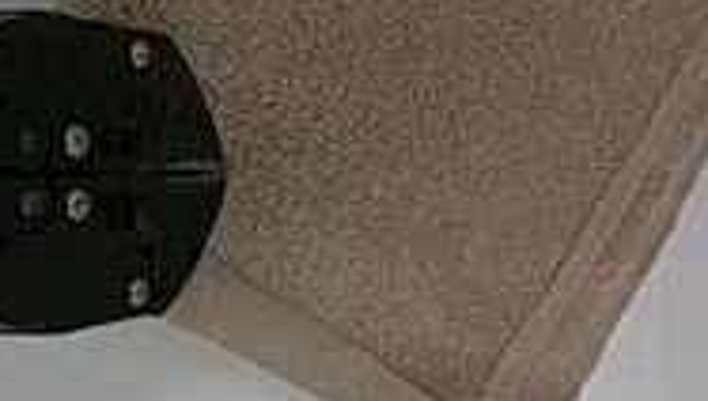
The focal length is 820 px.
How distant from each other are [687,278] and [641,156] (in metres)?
0.053

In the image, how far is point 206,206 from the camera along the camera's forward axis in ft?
0.635

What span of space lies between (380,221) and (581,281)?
6.2 cm

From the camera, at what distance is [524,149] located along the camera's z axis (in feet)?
0.714

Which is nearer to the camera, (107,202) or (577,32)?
(107,202)

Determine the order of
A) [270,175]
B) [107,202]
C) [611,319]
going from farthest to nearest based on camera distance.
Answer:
[611,319], [270,175], [107,202]

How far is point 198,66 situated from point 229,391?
8.9cm

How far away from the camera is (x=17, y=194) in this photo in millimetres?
152

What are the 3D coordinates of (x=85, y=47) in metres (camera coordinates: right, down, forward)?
(-0.050, -0.030, 0.167)

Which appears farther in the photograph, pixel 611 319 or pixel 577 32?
pixel 611 319

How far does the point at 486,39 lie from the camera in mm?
207

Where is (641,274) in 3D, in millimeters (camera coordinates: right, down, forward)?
(86, 22, 238)

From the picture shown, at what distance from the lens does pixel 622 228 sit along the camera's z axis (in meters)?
0.230

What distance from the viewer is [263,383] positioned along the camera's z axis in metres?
0.233

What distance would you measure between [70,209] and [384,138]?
3.06 inches

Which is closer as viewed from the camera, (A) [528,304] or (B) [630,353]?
(A) [528,304]

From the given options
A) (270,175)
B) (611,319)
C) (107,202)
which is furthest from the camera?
(611,319)

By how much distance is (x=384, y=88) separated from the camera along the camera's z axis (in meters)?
0.206

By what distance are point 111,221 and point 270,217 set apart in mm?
48

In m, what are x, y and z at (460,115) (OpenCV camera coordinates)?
(0.028, -0.022, 0.212)

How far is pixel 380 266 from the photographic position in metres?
0.220

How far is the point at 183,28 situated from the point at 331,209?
2.21 inches

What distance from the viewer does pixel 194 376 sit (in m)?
0.228
